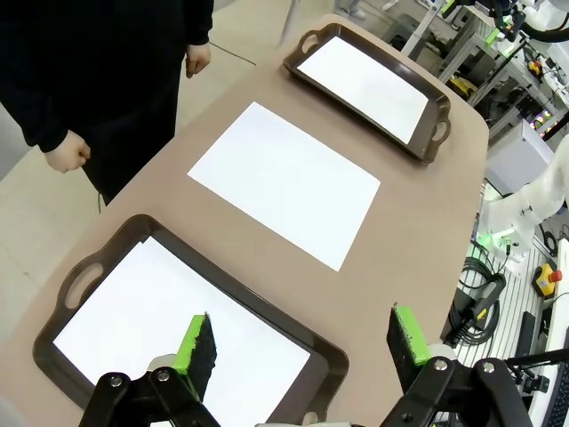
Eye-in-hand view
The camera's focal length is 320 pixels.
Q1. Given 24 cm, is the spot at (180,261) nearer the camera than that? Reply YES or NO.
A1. NO.

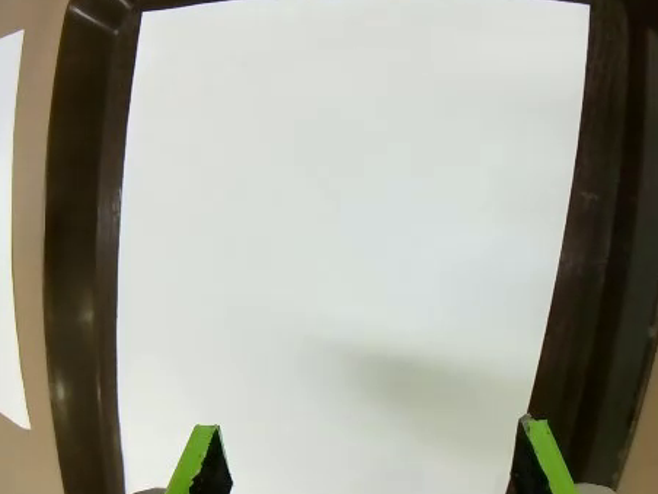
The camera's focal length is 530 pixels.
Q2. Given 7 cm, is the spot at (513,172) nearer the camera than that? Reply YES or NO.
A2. NO.

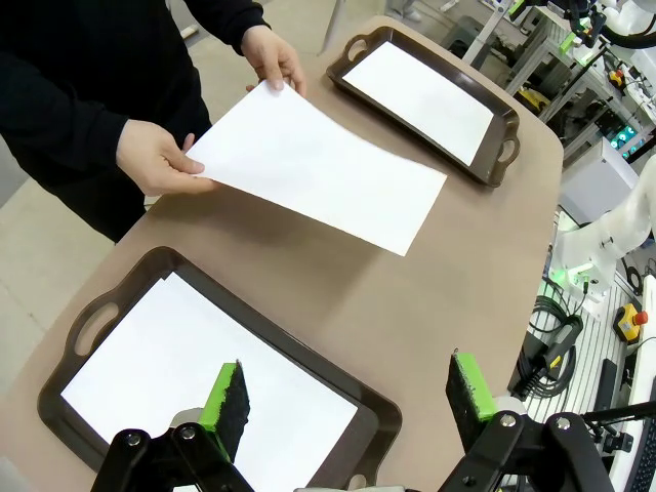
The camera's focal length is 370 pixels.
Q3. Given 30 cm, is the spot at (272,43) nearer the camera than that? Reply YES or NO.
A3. NO.

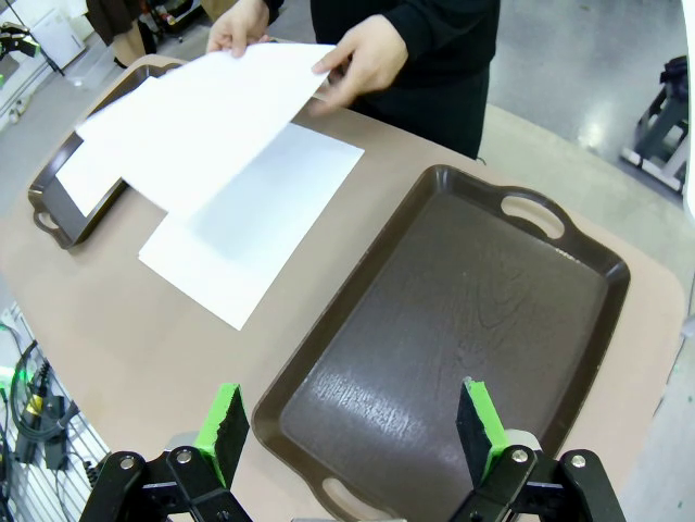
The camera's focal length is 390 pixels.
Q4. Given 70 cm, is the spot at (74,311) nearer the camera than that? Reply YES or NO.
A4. YES.

